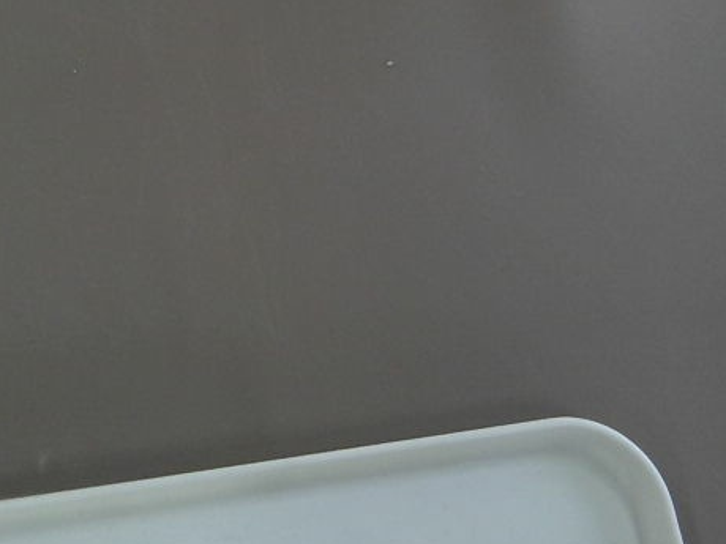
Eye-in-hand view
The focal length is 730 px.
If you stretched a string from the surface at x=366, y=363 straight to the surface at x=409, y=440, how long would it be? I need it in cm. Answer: 3.2
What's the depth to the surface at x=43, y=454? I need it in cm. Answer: 25.6
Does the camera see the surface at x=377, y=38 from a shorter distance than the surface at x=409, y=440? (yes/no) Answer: No.
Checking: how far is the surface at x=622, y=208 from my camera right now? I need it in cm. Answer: 29.5
